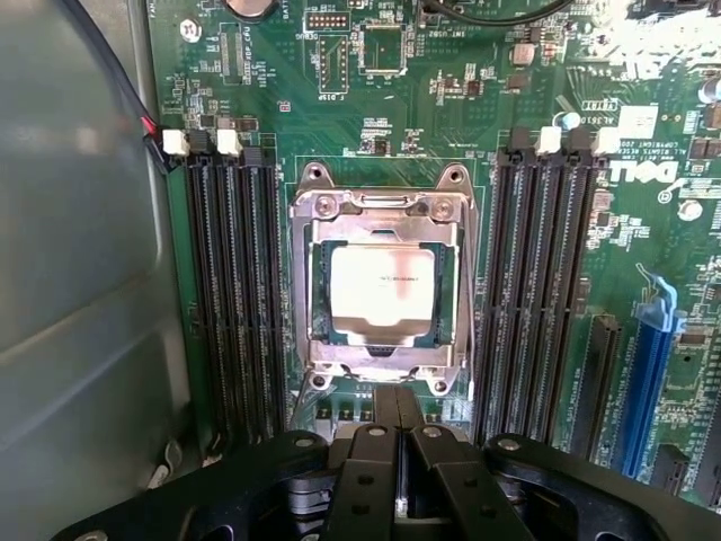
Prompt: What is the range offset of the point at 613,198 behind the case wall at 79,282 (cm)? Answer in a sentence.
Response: With the case wall at 79,282 set to zero depth, the point at 613,198 sits at 3.6 cm.

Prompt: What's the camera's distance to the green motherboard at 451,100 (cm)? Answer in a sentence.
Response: In this image, the depth of the green motherboard at 451,100 is roughly 16.7 cm.

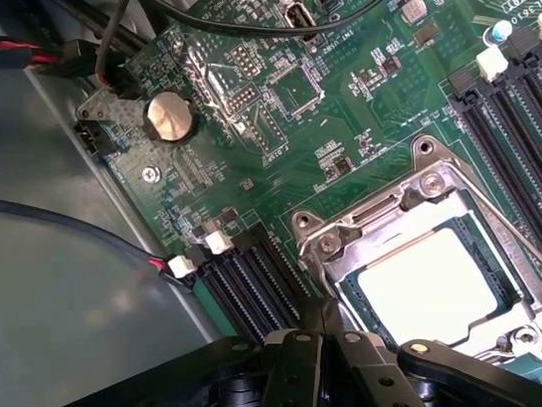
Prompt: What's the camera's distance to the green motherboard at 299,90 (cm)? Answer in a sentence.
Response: In this image, the depth of the green motherboard at 299,90 is roughly 15.2 cm.

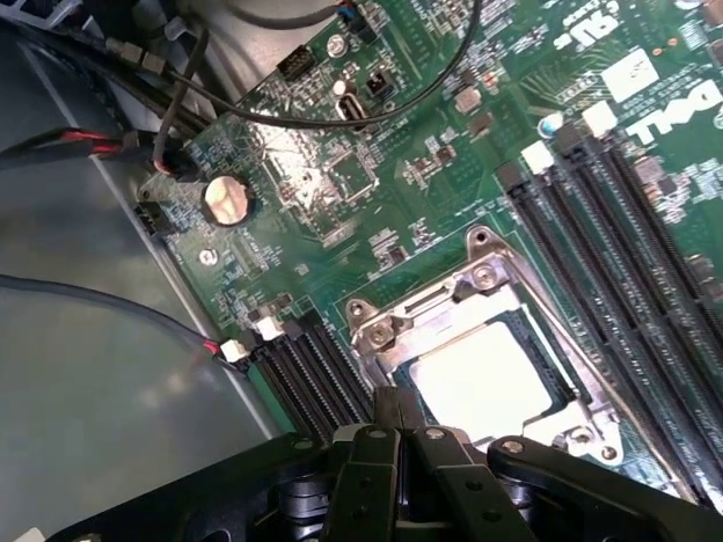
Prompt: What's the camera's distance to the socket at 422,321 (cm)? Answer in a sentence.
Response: In this image, the depth of the socket at 422,321 is roughly 17.4 cm.

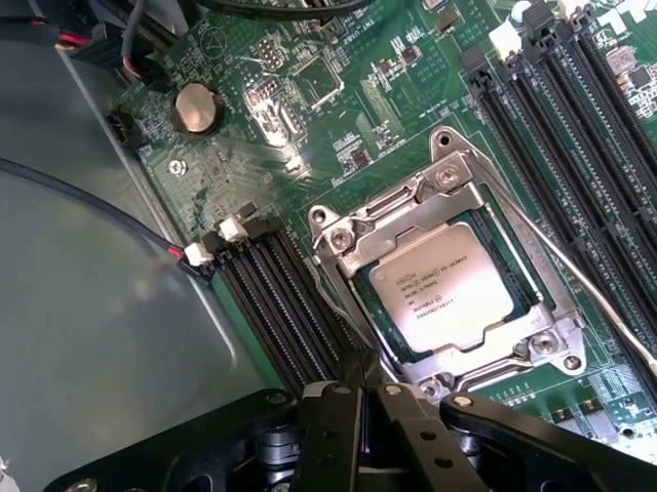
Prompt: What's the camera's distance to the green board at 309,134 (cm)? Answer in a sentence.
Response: In this image, the depth of the green board at 309,134 is roughly 16.2 cm.

